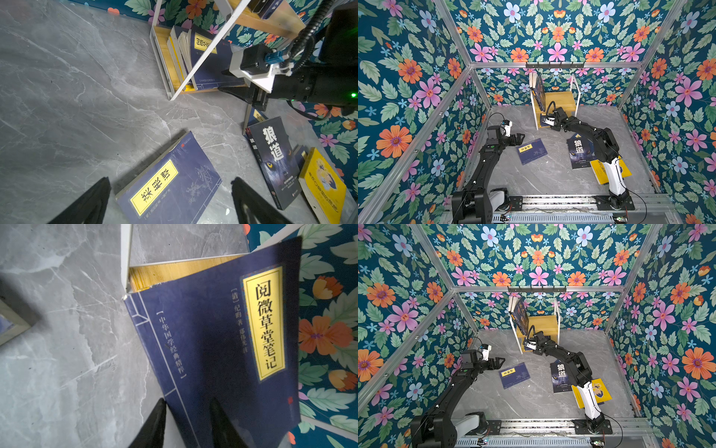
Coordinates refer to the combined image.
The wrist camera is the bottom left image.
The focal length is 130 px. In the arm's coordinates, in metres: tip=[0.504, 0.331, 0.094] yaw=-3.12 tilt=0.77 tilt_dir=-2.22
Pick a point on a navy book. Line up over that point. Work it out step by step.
Navy book: at (213, 340)
Spot straight below the gripper: (185, 404)
Gap right in the image ≈ 0.020 m
Gap up in the image ≈ 0.045 m
Image right, in the arm's axes = (cos(yaw), sin(yaw)) = (cos(-3.12), sin(-3.12)) = (-1.000, -0.022)
Image up, in the arm's axes = (-sin(yaw), cos(yaw)) = (0.022, -1.000)
Move = gap right × image right + gap up × image up = 0.020 × (-1.000, -0.022) + 0.045 × (0.022, -1.000) = (-0.019, -0.045) m
New position = tip + move = (0.504, 0.331) + (-0.019, -0.045) = (0.485, 0.286) m
Length of the move = √((-0.019)² + (-0.045)²) = 0.049 m
Lined up before the move (within 0.02 m)? 0.049 ≥ 0.02, so no
